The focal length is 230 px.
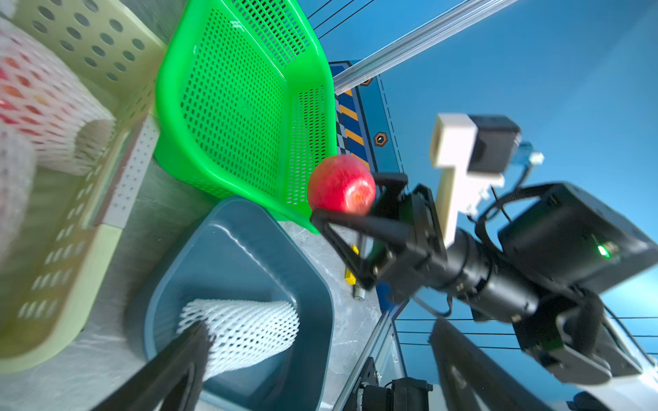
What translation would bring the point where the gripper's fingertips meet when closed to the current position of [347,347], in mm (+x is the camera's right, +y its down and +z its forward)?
(54, 237, 392)

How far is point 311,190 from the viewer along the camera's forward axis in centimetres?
20.8

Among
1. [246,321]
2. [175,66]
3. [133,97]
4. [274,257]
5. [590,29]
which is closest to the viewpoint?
[175,66]

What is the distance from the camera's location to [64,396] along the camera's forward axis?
15.6 cm

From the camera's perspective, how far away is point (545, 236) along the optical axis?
0.18 metres

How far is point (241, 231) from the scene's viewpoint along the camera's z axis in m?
0.30

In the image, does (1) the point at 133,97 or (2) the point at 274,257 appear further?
(2) the point at 274,257

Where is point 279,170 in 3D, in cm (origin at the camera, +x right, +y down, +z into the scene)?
(-7.5, -5.3, 41.1)

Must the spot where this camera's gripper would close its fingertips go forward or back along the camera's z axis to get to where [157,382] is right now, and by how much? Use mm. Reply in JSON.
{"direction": "back", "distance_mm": 31}

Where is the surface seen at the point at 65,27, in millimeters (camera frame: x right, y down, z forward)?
(-193, -123, 173)

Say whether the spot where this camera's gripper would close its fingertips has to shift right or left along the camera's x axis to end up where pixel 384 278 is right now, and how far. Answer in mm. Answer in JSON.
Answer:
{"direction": "right", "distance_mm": 53}

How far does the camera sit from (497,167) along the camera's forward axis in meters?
0.15

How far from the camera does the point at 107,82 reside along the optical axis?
0.20 metres

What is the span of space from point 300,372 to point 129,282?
0.795ft

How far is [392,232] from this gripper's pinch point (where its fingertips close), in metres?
0.10

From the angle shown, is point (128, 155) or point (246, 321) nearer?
point (128, 155)

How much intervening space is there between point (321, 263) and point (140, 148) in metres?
0.37

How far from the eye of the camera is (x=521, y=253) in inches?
7.44

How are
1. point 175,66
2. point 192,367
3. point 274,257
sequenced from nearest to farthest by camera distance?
point 192,367 → point 175,66 → point 274,257

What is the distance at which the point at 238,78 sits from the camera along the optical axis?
14.43 inches

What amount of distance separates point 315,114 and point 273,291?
306mm

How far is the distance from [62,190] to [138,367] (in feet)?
0.47

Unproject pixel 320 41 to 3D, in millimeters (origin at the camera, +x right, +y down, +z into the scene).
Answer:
(-2, -391, 599)

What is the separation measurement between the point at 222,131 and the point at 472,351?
1.100ft

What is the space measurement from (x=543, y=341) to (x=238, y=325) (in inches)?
10.81

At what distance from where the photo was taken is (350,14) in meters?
0.55
